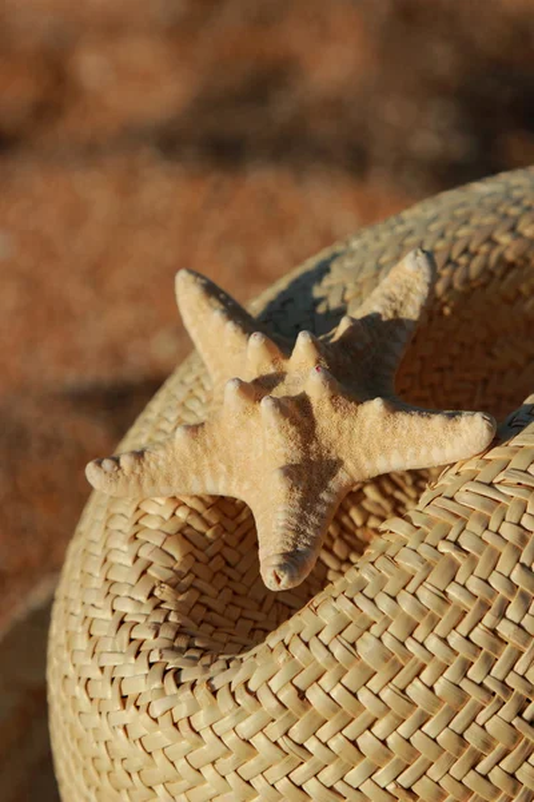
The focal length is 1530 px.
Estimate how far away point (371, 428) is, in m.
0.363
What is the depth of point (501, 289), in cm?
43.2
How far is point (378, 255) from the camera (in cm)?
44.4
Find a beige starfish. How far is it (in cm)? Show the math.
Location: (299, 419)
Edge pixels: (115, 495), (427, 294)
Apparent span = √((427 - 115)² + (495 - 294)²) = 371 px
Physical span ≈ 9.0 cm
Depth = focal length · physical span / apparent span = 1530 · 9.0 / 371 = 37.1 cm
